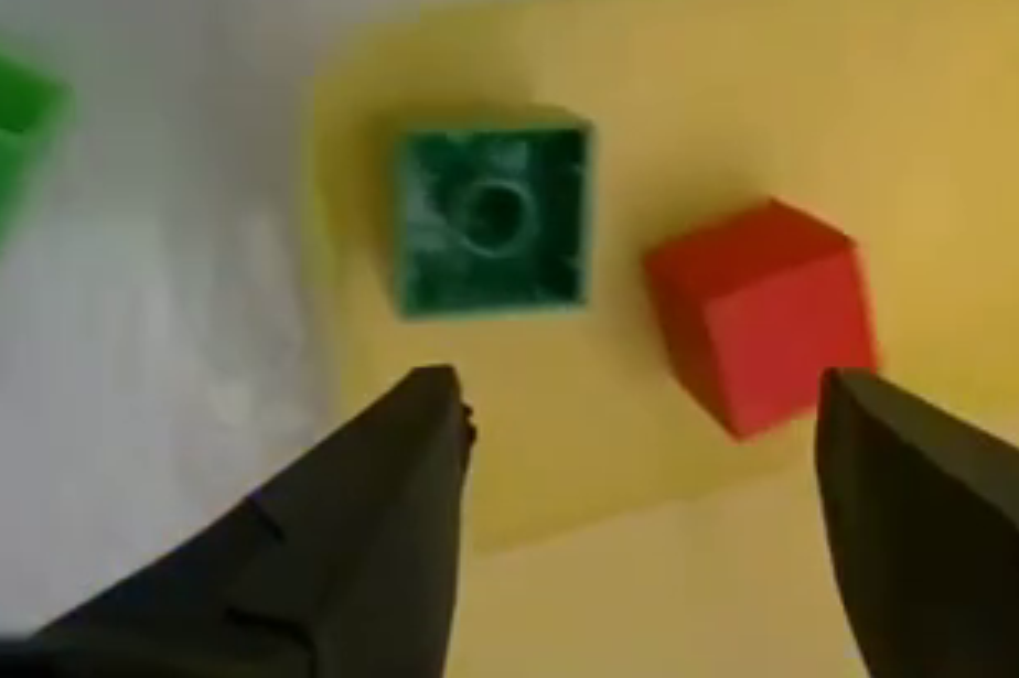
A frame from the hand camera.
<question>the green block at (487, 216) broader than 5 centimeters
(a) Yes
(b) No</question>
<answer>b</answer>
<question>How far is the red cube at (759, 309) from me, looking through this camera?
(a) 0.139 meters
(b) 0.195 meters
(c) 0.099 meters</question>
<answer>b</answer>
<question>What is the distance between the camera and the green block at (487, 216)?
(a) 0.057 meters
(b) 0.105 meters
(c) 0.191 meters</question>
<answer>c</answer>
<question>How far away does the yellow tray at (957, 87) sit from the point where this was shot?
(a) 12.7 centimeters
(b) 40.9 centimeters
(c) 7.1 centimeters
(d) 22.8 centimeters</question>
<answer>d</answer>
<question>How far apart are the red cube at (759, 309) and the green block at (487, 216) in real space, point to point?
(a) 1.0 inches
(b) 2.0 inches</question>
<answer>b</answer>
